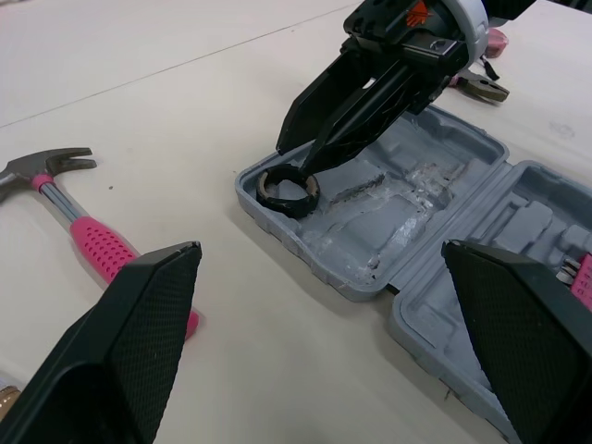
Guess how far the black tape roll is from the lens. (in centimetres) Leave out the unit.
24.2
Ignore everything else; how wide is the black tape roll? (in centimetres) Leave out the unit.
4.3
